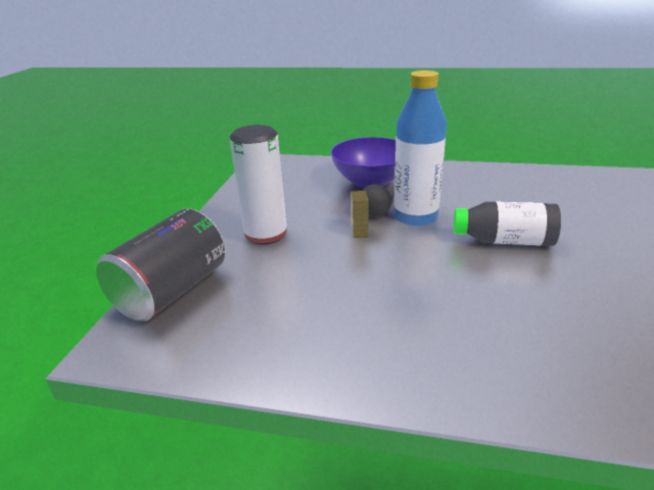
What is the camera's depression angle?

about 32 degrees

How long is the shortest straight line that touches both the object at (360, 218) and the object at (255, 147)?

about 8.1 centimetres

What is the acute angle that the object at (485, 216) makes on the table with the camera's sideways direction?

about 9 degrees

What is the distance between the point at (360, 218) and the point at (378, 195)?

about 4.9 centimetres

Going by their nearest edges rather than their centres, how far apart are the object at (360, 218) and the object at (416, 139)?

about 4.4 centimetres

